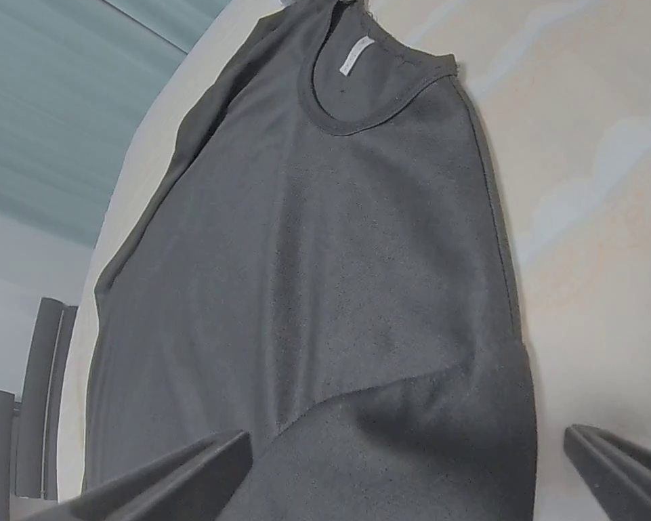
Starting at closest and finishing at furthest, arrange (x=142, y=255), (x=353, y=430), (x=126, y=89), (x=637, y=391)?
(x=637, y=391) → (x=353, y=430) → (x=142, y=255) → (x=126, y=89)

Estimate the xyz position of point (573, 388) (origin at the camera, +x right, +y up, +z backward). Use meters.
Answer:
(0.067, -0.036, -0.078)

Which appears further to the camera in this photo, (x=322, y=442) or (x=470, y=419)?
(x=322, y=442)

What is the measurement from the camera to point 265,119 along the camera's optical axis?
0.919 ft

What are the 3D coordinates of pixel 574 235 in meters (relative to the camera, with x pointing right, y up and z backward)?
(0.076, 0.008, -0.090)

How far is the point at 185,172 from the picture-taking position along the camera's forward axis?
415 mm

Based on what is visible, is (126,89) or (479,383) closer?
(479,383)

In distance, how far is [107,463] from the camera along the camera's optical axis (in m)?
0.36

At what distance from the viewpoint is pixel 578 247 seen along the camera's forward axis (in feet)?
0.29

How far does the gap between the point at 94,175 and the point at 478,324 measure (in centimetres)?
240.4

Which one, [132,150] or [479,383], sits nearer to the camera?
[479,383]

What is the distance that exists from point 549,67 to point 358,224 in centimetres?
10.8

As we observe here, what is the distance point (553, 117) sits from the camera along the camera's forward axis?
106mm

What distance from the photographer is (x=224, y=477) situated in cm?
8.3

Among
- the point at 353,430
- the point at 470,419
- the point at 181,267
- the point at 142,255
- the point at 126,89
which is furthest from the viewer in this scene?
the point at 126,89

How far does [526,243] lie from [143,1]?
178.4cm

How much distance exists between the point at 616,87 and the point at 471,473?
0.14 metres

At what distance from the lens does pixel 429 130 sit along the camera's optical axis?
146mm

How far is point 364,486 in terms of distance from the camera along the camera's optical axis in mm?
109

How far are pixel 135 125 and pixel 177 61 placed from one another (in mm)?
446

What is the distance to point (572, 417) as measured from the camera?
7.6cm

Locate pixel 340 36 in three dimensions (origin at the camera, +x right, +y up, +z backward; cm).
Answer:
(0.6, 16.9, -24.1)

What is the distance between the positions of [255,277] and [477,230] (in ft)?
0.45
